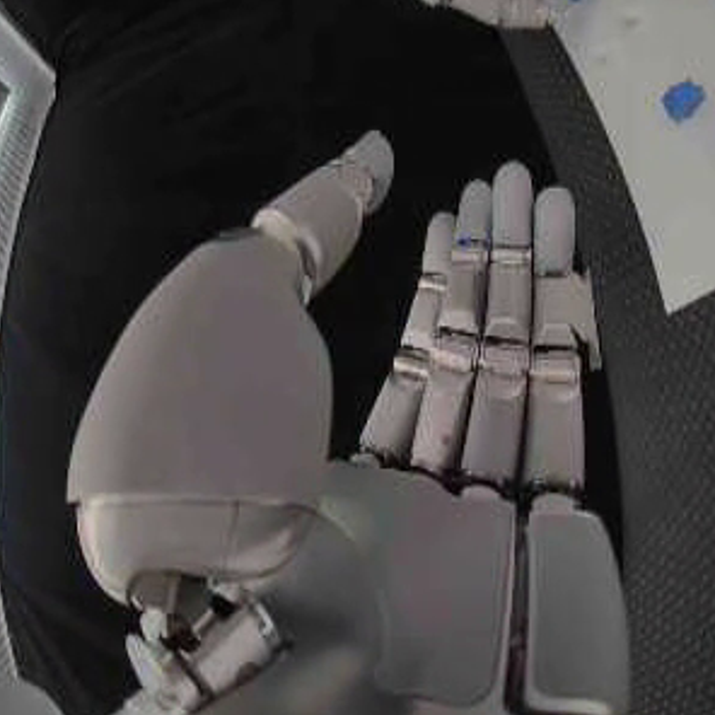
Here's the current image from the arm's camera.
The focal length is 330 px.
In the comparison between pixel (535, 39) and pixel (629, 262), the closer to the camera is pixel (629, 262).
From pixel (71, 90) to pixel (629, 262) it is 184.4 centimetres.
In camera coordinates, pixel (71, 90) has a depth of 88.6 centimetres.
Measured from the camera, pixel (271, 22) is 78.8 centimetres away.
